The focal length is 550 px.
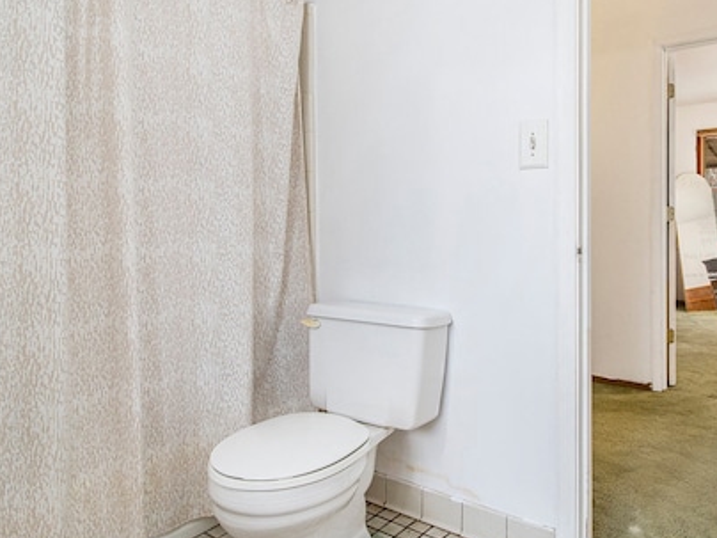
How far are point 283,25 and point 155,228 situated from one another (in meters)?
0.87

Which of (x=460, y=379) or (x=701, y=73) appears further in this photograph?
(x=701, y=73)

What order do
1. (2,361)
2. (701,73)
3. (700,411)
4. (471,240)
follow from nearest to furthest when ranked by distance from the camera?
(2,361) → (471,240) → (700,411) → (701,73)

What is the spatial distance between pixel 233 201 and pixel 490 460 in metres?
1.16

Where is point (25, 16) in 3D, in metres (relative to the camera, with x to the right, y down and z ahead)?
(-0.78, -0.60, 1.38)

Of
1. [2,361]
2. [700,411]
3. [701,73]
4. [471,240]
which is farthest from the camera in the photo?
[701,73]

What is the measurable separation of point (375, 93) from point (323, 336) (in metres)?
0.85

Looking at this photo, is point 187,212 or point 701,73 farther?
point 701,73

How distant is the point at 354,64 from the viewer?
1.95 m

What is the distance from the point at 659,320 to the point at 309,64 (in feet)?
7.59

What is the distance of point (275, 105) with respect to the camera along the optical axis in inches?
78.0

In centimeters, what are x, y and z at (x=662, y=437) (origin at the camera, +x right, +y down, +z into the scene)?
(137, 76, 233)

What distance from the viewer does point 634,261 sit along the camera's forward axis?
2.98 m

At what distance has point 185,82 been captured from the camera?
172 centimetres

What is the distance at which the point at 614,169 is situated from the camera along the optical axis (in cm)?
304

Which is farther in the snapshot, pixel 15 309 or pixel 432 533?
pixel 432 533

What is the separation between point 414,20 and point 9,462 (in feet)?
5.44

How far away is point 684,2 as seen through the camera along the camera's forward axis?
110 inches

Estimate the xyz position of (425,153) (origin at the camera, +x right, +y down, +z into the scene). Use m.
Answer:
(0.22, -0.38, 1.77)

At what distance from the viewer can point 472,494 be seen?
170 centimetres

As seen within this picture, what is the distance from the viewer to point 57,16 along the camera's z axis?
142 cm

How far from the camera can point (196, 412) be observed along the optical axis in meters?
1.78

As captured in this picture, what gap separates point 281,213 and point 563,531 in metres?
1.37
